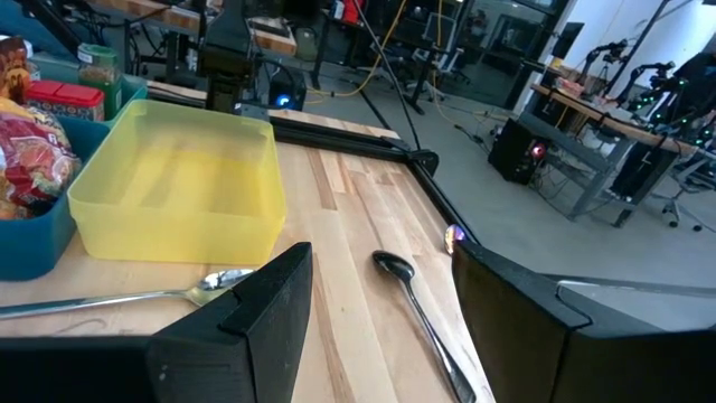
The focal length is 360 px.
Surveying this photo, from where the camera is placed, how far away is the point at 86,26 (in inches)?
56.97

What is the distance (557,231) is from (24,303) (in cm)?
324.3

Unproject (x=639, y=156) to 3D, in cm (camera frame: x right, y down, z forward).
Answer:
(251.6, -38.2, 321.4)

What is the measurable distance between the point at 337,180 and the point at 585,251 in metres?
2.81

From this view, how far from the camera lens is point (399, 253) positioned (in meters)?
0.48

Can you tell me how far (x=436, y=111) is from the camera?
510.5cm

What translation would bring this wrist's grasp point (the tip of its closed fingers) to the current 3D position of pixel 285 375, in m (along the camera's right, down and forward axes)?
(-0.026, 0.020, -0.029)

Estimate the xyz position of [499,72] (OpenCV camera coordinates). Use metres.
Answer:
(2.016, -1.789, 5.126)

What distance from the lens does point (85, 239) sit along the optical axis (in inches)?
12.50

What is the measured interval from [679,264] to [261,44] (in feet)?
11.99

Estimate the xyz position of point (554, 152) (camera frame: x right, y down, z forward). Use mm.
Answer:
(1899, -445, 3487)

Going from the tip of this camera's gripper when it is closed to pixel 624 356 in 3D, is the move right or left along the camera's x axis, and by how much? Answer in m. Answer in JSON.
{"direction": "right", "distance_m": 0.028}

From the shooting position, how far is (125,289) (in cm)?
31.8

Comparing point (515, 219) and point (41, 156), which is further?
point (515, 219)

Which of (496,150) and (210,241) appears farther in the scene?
(496,150)

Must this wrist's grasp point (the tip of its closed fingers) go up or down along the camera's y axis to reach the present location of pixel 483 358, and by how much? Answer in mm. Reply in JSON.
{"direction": "down", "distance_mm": 24}

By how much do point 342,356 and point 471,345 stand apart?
0.15 meters

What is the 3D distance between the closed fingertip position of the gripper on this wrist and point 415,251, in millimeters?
402

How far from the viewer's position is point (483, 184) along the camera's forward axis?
10.931ft

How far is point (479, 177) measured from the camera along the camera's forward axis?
3437mm

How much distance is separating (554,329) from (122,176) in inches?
19.36

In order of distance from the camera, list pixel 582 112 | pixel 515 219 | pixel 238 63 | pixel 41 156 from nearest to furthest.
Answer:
pixel 41 156
pixel 238 63
pixel 515 219
pixel 582 112

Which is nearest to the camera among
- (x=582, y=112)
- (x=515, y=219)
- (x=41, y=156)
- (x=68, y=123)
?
(x=41, y=156)

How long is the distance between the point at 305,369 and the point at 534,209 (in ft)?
10.68

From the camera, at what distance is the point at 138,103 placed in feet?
1.56

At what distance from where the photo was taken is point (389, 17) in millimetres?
4290

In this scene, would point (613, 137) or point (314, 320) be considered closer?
point (314, 320)
